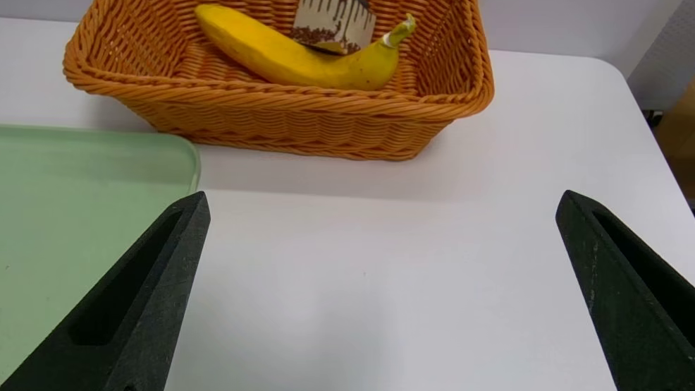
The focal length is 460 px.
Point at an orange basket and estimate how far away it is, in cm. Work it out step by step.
Pixel: (282, 111)
Edges: (63, 64), (490, 64)
Span in pixels = 490 - 63 = 427 px
True span ≈ 29.0 cm
Depth = focal length × true span / span in pixels = 460 × 29.0 / 427 = 31.2 cm
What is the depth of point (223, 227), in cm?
33.8
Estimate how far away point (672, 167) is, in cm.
155.9
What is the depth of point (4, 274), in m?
0.30
